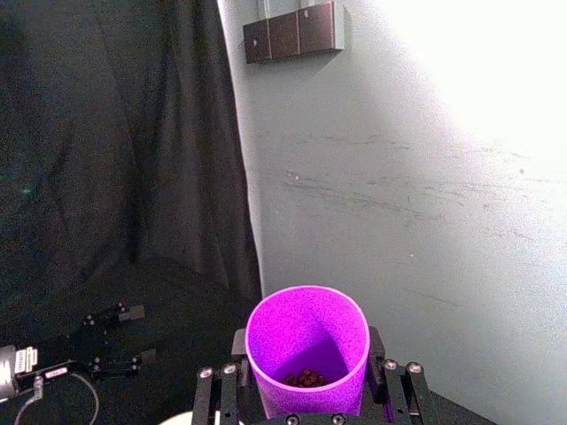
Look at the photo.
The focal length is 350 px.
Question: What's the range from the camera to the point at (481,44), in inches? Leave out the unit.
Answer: 22

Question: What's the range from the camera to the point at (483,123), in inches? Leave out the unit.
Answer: 23

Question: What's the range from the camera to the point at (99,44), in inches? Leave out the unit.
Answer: 30

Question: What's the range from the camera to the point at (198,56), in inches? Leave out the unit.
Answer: 35

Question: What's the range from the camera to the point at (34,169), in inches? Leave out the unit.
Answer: 29

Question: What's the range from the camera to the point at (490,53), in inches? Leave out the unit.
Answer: 22

